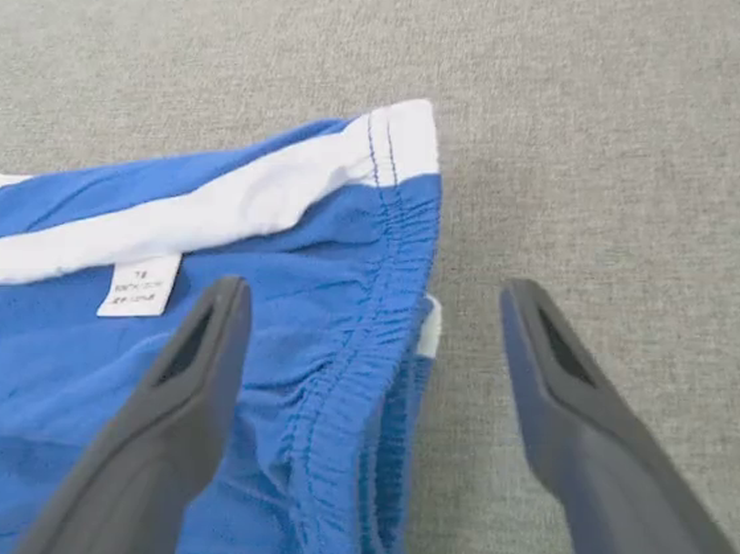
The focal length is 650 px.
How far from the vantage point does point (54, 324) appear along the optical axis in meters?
0.214

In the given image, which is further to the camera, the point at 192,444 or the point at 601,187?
the point at 601,187

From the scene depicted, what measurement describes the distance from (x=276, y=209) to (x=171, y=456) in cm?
12.3

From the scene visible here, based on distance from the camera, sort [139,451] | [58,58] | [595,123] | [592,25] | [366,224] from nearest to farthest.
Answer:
[139,451] < [366,224] < [595,123] < [592,25] < [58,58]

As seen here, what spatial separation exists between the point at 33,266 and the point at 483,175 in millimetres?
155

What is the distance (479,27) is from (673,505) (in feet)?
0.755

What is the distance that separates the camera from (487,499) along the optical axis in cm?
17.4

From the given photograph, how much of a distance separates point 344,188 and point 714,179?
115 millimetres

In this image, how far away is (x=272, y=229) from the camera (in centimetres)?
19.8

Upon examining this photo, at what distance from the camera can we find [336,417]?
15.4 centimetres

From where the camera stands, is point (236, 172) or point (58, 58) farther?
point (58, 58)

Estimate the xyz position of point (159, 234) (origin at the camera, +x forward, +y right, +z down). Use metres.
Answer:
(0.208, -0.067, -0.013)

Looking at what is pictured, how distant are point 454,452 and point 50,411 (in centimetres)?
11.3

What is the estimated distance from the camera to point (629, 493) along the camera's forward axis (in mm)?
73

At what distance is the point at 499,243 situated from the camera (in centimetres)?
20.5

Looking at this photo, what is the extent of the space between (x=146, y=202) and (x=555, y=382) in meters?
0.168

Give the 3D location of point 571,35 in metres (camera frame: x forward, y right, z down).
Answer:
(0.248, 0.079, -0.095)

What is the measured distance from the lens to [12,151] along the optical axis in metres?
0.289

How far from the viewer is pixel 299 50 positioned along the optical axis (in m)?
0.281

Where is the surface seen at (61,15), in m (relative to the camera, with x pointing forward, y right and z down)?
(0.360, -0.177, -0.149)

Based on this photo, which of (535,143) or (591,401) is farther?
(535,143)

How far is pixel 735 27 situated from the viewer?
0.231 m

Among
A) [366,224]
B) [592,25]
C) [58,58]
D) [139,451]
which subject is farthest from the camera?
[58,58]
